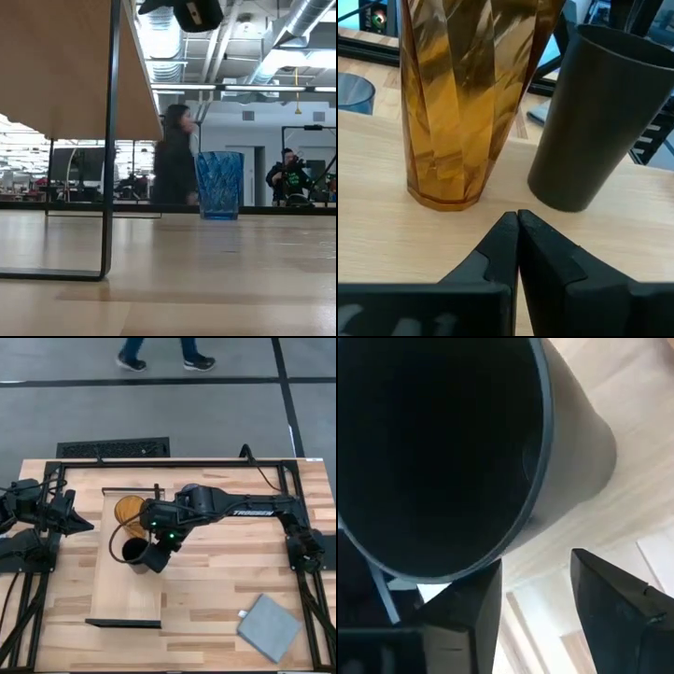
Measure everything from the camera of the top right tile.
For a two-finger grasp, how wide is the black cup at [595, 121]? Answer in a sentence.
To fit around the black cup at [595, 121], the fingers should spread 6.7 centimeters.
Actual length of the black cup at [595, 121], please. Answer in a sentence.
From one end to the other, the black cup at [595, 121] is roughly 14.5 centimeters.
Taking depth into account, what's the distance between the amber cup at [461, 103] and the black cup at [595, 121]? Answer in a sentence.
Measured in 3D, the distance from the amber cup at [461, 103] to the black cup at [595, 121] is 9.0 centimeters.
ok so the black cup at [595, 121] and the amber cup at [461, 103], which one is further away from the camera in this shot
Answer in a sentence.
For the black cup at [595, 121] versus the amber cup at [461, 103], the deeper object is the black cup.
